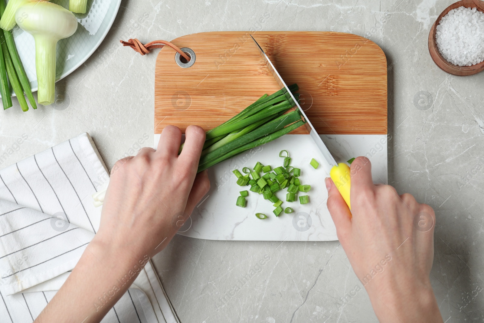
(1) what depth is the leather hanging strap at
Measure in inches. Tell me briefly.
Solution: About 19.0 in from the camera.
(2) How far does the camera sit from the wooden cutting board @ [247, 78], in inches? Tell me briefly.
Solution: About 18.5 in from the camera.
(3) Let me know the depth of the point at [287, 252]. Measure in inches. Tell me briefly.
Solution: 18.8 in.
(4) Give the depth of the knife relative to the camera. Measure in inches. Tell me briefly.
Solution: 17.8 in from the camera.
